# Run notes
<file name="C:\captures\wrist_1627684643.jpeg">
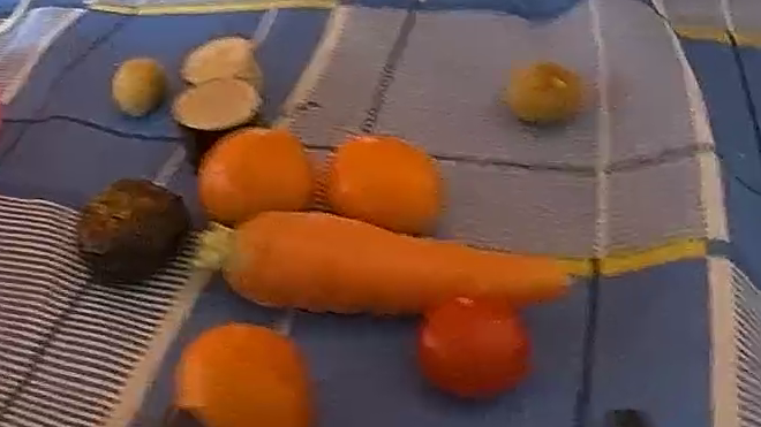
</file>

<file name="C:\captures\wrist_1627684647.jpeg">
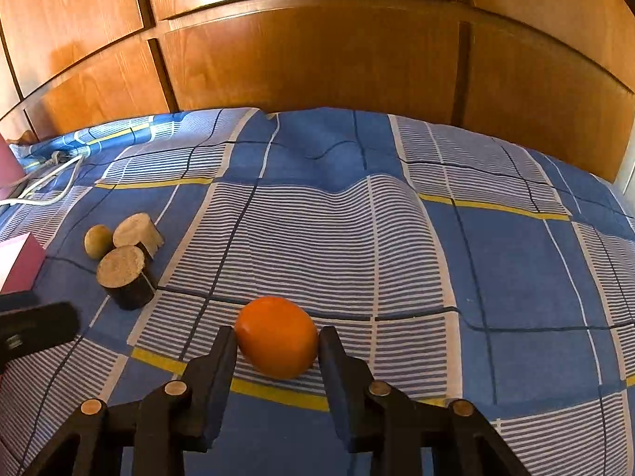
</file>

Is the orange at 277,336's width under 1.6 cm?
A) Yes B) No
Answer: B
